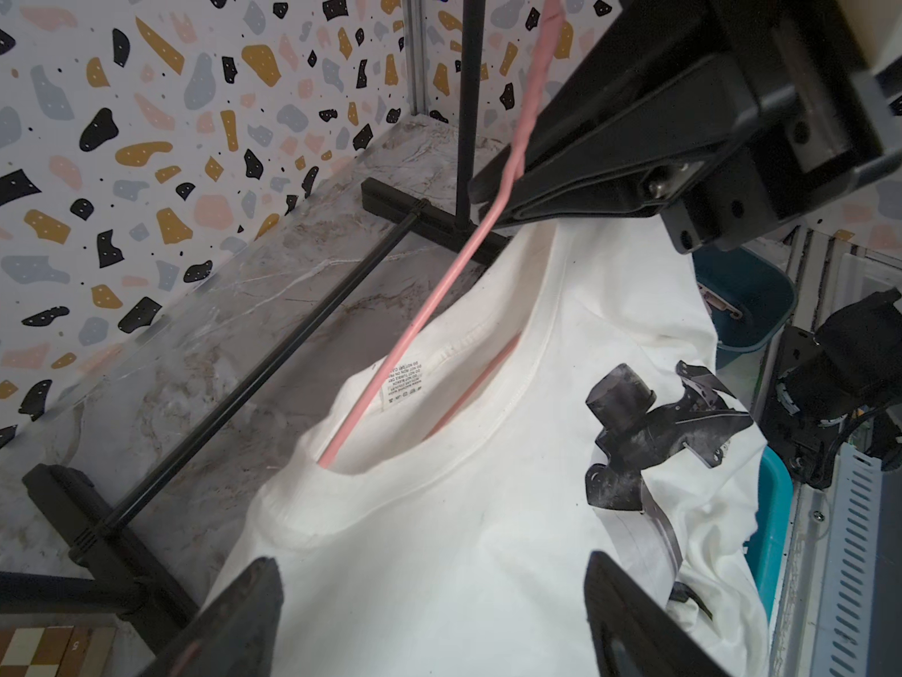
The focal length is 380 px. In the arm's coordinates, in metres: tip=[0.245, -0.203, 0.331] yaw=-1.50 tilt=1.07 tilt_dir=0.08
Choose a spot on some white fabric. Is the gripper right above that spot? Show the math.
White fabric: pixel (429, 545)
Where the gripper would land: (436, 598)
Error right in the image: about -0.003 m
Error up in the image: about 0.016 m
Image right, in the arm's axes = (cos(yaw), sin(yaw)) = (cos(-1.50), sin(-1.50)) = (0.071, -0.997)
Image up, in the arm's axes = (-sin(yaw), cos(yaw)) = (0.997, 0.071)
Move = error right * image right + error up * image up = -0.003 * (0.071, -0.997) + 0.016 * (0.997, 0.071) = (0.016, 0.004) m
New position = tip + move = (0.245, -0.203) + (0.016, 0.004) = (0.261, -0.199) m
Length of the move = sqrt(0.016^2 + 0.004^2) = 0.016 m
Lined up (within 0.02 m)? 0.016 < 0.02, so yes
